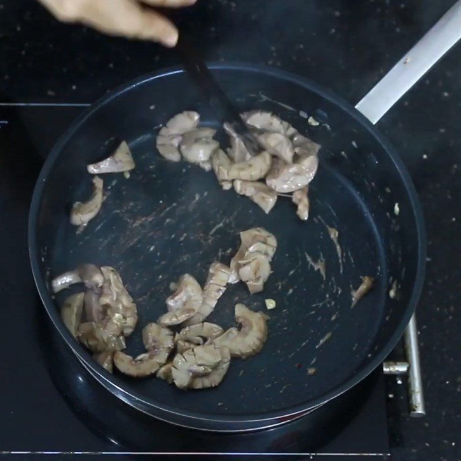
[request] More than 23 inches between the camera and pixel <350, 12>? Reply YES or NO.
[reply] YES
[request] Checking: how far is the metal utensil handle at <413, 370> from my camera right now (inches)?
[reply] Approx. 31.1 inches
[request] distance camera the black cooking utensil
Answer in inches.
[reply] Approx. 34.0 inches
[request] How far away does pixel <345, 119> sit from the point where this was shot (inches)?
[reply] Approx. 34.2 inches
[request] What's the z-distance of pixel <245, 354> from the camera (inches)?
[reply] Approx. 32.0 inches
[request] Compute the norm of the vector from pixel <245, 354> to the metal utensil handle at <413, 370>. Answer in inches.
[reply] Approx. 4.8 inches
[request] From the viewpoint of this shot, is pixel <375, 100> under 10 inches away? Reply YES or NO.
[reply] NO
